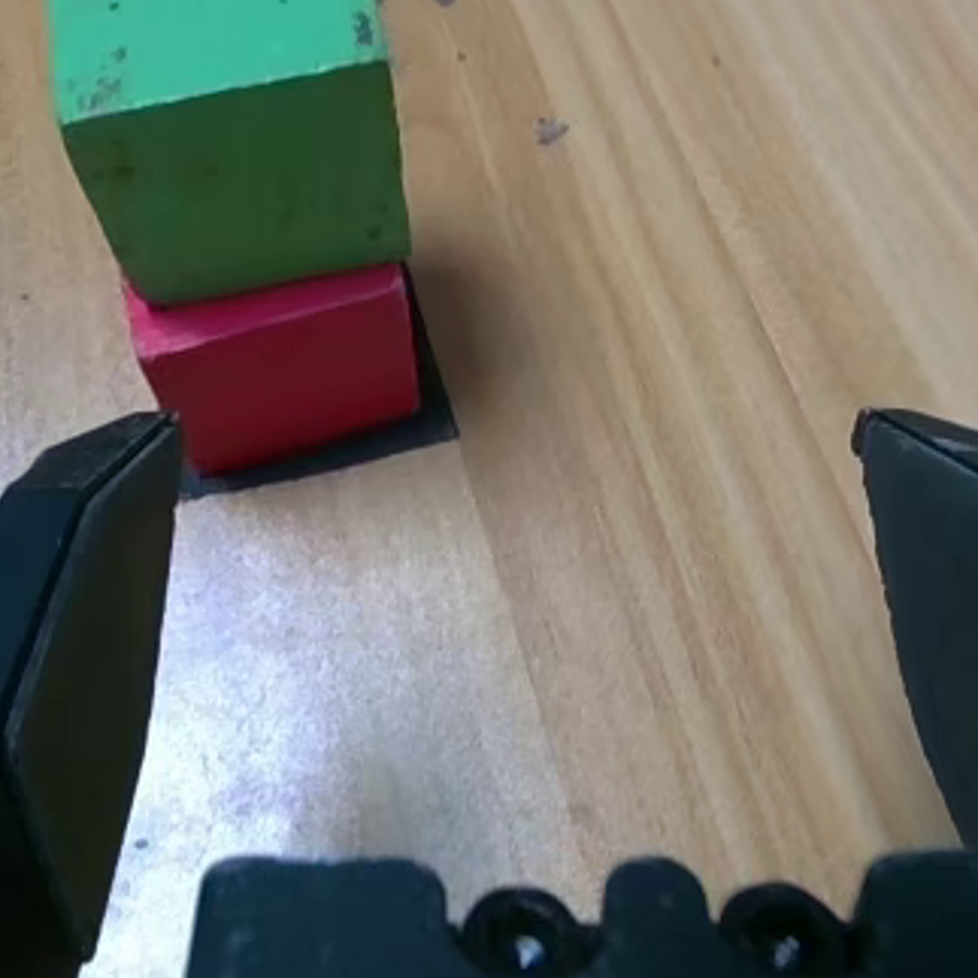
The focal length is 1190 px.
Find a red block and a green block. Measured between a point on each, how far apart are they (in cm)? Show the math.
Red block: at (274, 370), depth ≈ 18.0 cm
Green block: at (225, 119), depth ≈ 14.2 cm
Difference across the image ≈ 2.9 cm
Depth difference = 18.0 − 14.2 = 3.8 cm
Straight-line distance = √(difference across the image² + depth difference²) = √(2.9² + 3.8²) = 4.8 cm
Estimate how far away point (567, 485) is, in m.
0.196
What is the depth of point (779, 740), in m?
0.174
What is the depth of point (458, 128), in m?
0.236
